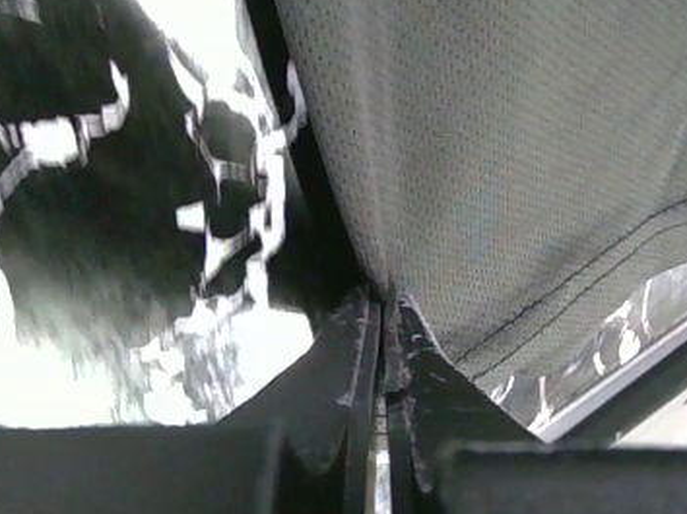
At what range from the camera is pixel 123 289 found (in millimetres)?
123

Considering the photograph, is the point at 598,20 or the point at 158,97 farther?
the point at 598,20

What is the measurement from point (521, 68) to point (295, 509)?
0.365 feet

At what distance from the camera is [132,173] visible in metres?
0.11

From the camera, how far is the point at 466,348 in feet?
0.57

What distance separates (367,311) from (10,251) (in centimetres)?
5.7

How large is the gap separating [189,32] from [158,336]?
54mm

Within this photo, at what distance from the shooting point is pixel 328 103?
0.385 ft

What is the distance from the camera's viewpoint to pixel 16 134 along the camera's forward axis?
0.331ft

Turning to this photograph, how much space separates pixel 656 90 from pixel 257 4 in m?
0.10

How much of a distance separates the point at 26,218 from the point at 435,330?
8.8cm

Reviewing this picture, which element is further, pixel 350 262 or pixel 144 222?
pixel 350 262

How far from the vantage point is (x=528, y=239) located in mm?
164

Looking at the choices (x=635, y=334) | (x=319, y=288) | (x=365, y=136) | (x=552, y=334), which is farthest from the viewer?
(x=635, y=334)

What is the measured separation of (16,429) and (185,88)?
0.08m

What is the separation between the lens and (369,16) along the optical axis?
0.11 m

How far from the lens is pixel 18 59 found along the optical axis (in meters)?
0.10

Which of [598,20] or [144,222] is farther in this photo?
[598,20]

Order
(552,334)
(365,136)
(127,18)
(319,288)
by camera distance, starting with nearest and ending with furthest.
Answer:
(127,18)
(365,136)
(319,288)
(552,334)

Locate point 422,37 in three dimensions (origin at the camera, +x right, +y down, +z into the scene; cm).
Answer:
(1.3, -3.6, 12.2)

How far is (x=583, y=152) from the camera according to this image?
0.16 metres

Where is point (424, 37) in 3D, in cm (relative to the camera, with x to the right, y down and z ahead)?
(1.3, -3.6, 12.2)

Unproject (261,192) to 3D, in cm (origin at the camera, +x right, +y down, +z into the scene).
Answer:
(-1.3, -1.1, 12.6)
